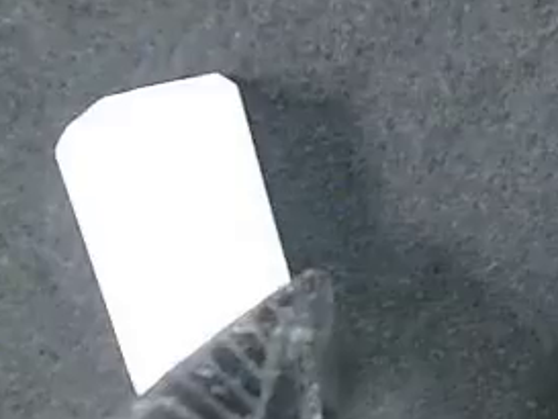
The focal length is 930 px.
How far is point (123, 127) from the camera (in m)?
0.132
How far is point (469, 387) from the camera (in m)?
0.152
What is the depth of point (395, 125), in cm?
14.4
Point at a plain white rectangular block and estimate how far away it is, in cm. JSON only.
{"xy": [176, 223], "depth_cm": 13.5}
